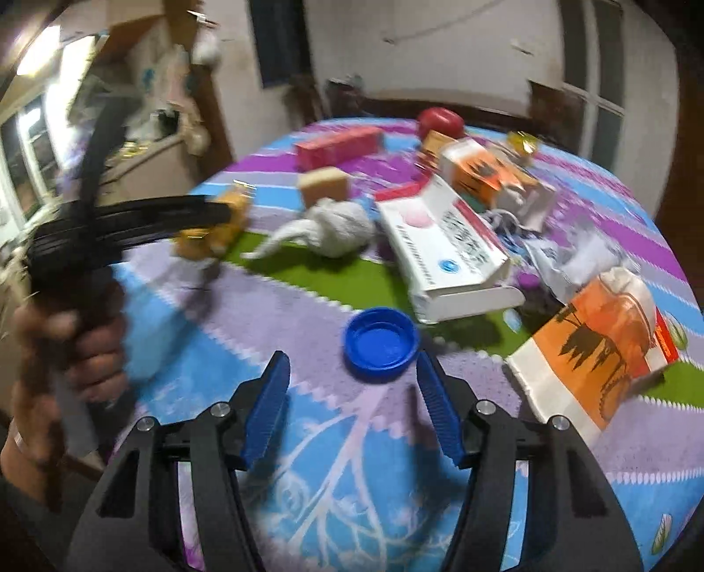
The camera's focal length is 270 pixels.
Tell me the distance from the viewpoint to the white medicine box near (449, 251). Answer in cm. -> 16.4 cm
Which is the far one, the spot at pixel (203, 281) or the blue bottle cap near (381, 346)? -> The spot at pixel (203, 281)
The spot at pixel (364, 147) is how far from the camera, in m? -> 0.372 m
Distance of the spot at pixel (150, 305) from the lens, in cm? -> 20.4 cm
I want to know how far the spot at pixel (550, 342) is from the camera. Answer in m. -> 0.119 m
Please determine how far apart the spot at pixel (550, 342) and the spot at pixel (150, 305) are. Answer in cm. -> 31.4 cm
